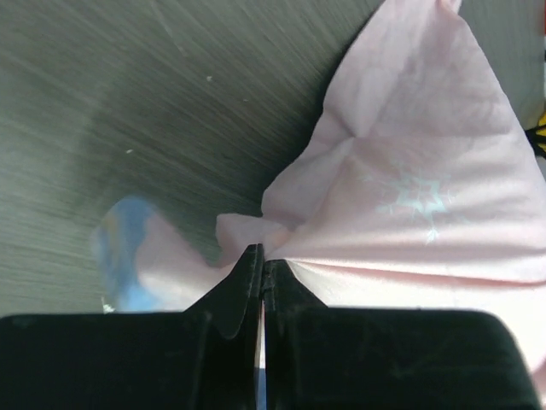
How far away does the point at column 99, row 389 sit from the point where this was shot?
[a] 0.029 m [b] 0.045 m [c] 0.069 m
a

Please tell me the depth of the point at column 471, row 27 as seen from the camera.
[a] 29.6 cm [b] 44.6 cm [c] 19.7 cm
b

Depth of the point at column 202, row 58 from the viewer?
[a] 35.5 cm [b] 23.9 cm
b

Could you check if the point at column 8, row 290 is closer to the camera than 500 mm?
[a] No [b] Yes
b

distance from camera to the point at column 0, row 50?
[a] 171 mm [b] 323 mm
a

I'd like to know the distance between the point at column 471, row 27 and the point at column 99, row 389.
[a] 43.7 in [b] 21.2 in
b

